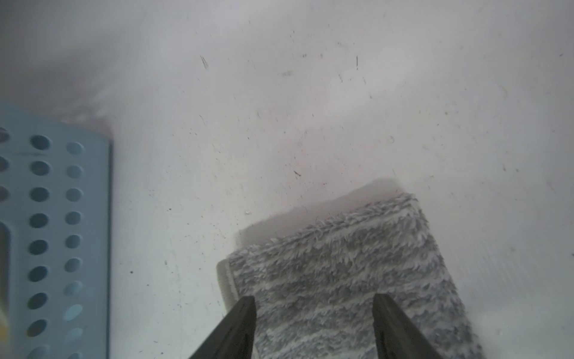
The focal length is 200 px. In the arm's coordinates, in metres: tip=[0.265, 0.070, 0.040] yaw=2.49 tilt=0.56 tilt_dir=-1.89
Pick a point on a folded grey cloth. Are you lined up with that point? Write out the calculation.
Folded grey cloth: pixel (341, 264)
Spot straight below the gripper: (305, 279)
Offset right in the image: about 0.021 m
Offset up in the image: about 0.009 m
Image right, in the arm's axes = (cos(yaw), sin(yaw)) = (cos(2.49), sin(2.49)) = (-0.795, 0.606)
Image up, in the arm's axes = (-sin(yaw), cos(yaw)) = (-0.606, -0.795)
Move = offset right * image right + offset up * image up = 0.021 * (-0.795, 0.606) + 0.009 * (-0.606, -0.795) = (-0.022, 0.006) m
Target = tip + move = (0.265, 0.070) + (-0.022, 0.006) = (0.243, 0.076) m
Length of the move = sqrt((-0.022)^2 + 0.006^2) = 0.023 m
Lined up (within 0.02 m)? 0.023 >= 0.02, so no
